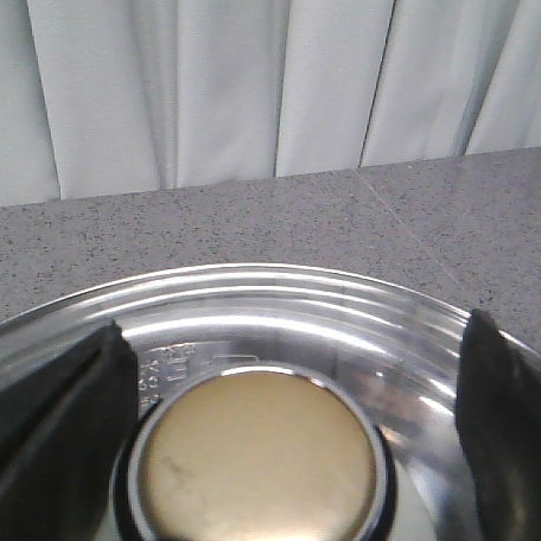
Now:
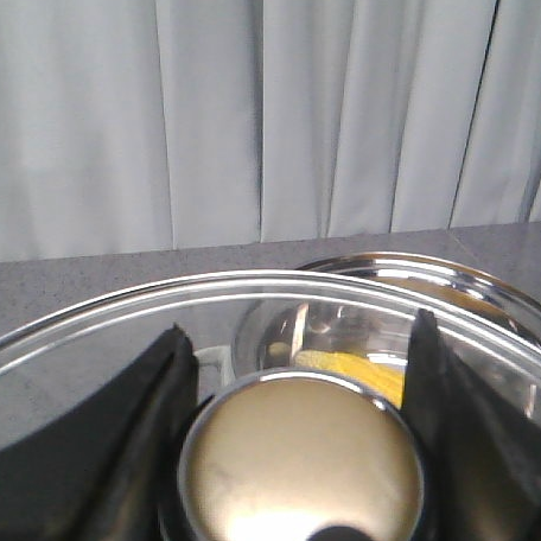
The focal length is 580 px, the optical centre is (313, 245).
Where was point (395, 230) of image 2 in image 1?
[282, 174]
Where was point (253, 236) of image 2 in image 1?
[47, 190]
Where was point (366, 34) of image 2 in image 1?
out of view
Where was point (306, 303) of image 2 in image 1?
moved
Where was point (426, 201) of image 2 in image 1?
[327, 129]
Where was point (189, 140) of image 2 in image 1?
out of view
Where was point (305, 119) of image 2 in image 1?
out of view
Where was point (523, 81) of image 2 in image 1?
out of view
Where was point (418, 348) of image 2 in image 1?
on the gripper
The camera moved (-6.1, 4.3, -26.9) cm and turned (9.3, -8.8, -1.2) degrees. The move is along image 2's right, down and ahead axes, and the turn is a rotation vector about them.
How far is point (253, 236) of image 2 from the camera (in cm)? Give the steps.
In image 1: (47, 190)
Lens distortion: small
Without the rotation = (47, 190) rotated by (-9.3, 8.8, 1.2) degrees = (149, 281)
Shift in x = 149 - 253 = -104 px
Pixels from centre = 149 - 313 = -164 px
Depth = (focal length * move right - pixels from centre * move ahead) / shift = (580 * (-6.1) - (-164) * (-26.9)) / (-104) = (-3538 - 4411.6) / (-104) = -7949.6 / (-104) = 76.4 cm
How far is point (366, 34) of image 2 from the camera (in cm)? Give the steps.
In image 1: out of view, so can't triangulate
Depth by eye ~ 67.7 cm
